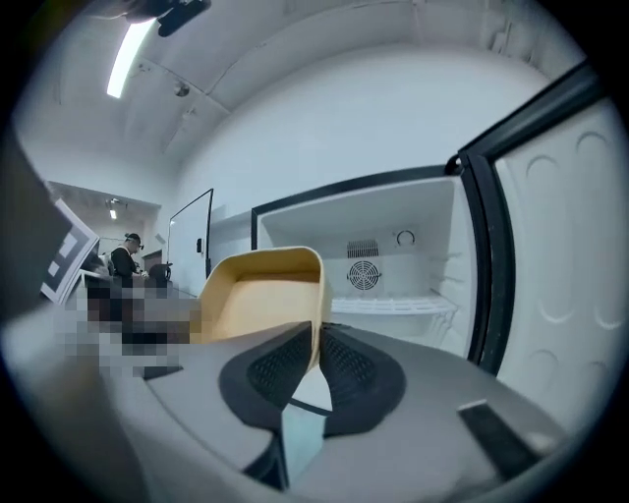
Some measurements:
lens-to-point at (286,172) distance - 87.2cm
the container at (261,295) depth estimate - 16.4cm
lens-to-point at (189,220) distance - 118.8cm
